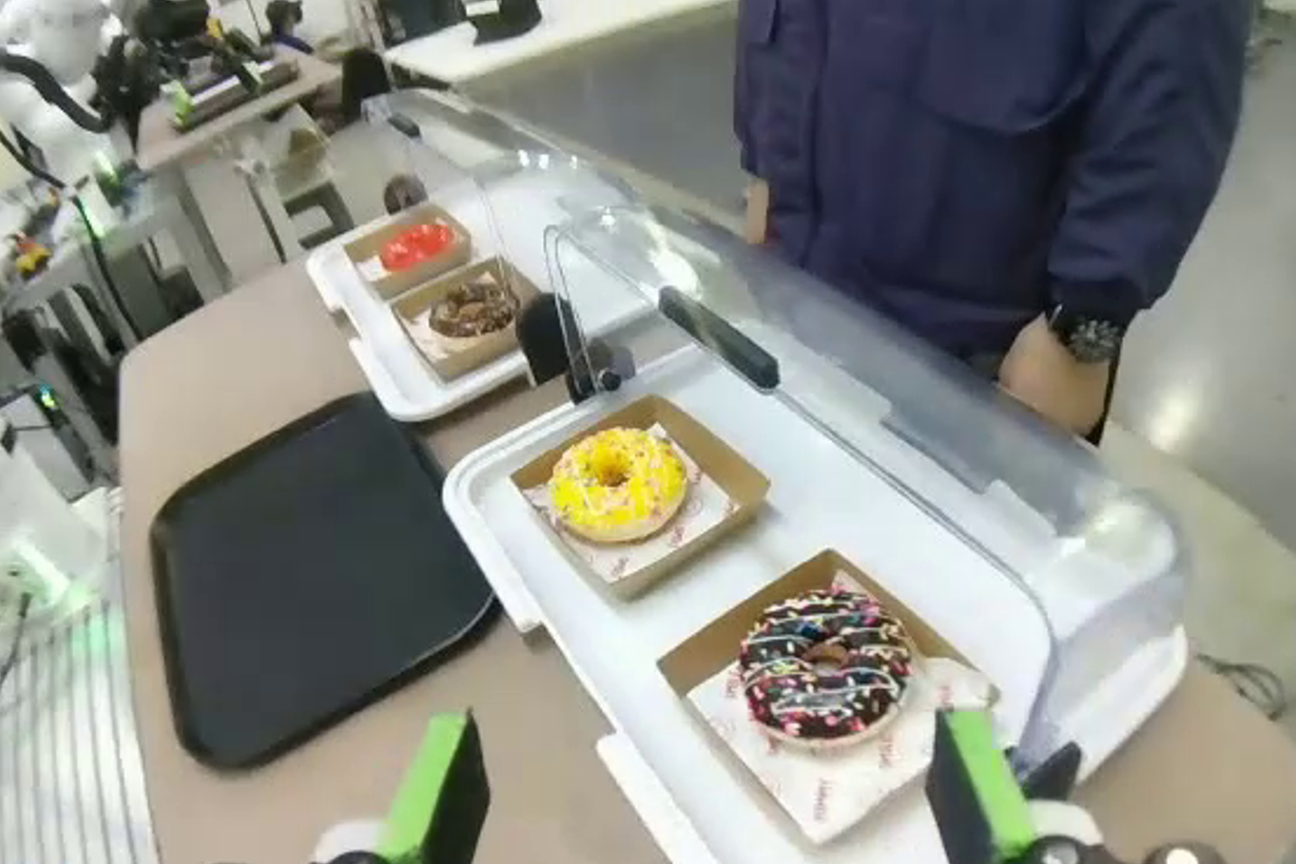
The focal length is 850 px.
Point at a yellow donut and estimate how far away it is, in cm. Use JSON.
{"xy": [617, 485], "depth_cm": 56.5}
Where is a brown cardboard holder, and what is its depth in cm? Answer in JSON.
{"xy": [744, 483], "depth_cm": 56.9}
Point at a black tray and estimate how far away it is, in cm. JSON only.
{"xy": [315, 577], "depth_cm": 60.3}
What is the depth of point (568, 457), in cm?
59.2
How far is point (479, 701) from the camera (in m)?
0.499
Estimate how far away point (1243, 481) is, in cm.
147.8
